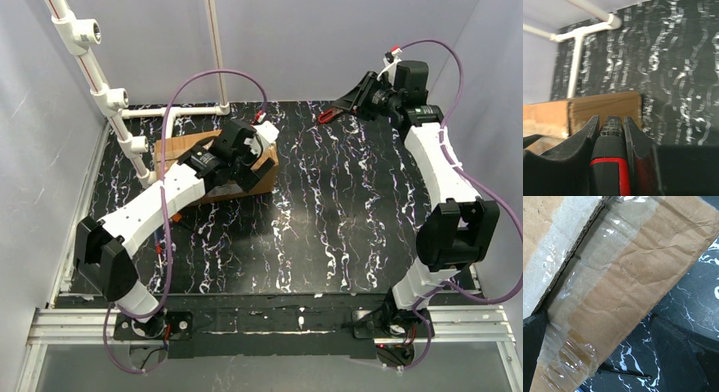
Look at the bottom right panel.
If I wanted my jaws lined up with the box at column 626, row 274, how far would I slide sideways? Use millimetres.

My estimate is 19 mm to the right.

How much farther forward along the approach axis is the thin black stick at column 626, row 374 than the fingertips? Use millimetres.

Approx. 21 mm.

What lateral offset separates the thin black stick at column 626, row 374 from the gripper's fingertips? Use millimetres.

Should be 55 mm to the right.

